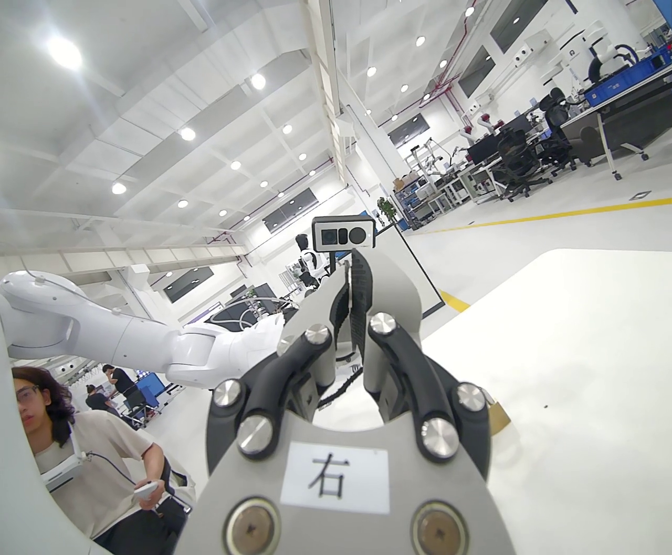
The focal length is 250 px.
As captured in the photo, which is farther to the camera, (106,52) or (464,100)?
(464,100)

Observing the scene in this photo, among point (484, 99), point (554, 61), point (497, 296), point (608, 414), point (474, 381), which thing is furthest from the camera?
point (484, 99)

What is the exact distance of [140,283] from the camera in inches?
211.21

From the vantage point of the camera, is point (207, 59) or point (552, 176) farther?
point (552, 176)

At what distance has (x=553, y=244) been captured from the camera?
84.46 inches

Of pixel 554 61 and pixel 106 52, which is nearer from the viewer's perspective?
pixel 106 52

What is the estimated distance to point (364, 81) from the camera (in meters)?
5.02

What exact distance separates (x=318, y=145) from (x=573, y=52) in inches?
193.20

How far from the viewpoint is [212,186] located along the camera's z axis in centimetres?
530.3

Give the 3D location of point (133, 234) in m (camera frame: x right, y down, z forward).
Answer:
(-4.448, -0.568, 4.993)

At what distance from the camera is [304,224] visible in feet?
21.69

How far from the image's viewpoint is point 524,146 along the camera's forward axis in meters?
4.07

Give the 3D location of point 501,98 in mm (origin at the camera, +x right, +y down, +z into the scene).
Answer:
(3827, -3990, 5960)

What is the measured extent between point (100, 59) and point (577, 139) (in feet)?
18.55

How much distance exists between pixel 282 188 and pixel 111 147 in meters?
4.10

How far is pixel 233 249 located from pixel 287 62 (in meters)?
4.57

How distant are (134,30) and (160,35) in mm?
267

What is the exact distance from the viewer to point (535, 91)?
523.2 cm

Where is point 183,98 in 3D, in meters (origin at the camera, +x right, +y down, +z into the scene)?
(-2.177, -2.210, 3.207)

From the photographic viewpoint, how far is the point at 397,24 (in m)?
4.15

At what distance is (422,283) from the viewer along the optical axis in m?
2.33

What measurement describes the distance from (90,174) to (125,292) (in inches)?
117.82

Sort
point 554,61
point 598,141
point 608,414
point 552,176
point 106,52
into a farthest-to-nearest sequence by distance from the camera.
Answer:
point 552,176
point 554,61
point 598,141
point 106,52
point 608,414
